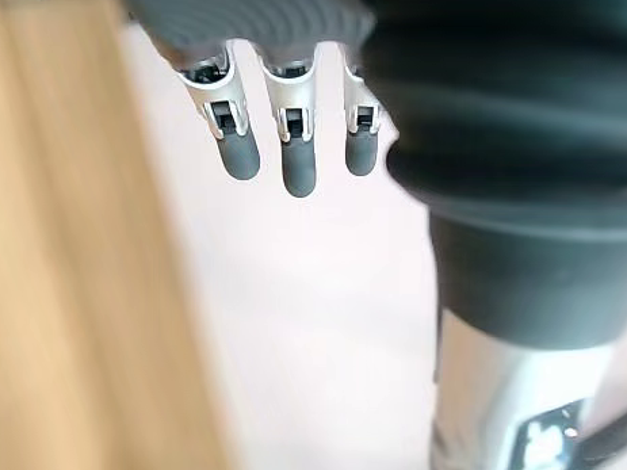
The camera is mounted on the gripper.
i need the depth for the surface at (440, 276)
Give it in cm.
7.6 cm
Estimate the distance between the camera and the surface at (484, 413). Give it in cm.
7.4 cm
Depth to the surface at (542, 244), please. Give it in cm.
5.7 cm
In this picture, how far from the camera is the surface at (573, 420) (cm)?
7.2 cm
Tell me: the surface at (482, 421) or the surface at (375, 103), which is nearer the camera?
the surface at (482, 421)
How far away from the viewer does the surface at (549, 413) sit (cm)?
7.0 cm
